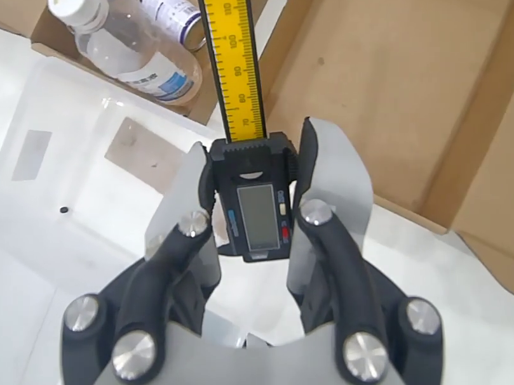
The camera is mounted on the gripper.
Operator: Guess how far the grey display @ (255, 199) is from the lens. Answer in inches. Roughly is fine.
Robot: 5 in
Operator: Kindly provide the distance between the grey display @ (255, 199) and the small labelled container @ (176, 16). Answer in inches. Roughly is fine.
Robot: 11 in
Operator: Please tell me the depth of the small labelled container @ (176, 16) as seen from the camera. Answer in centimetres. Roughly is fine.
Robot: 33 cm
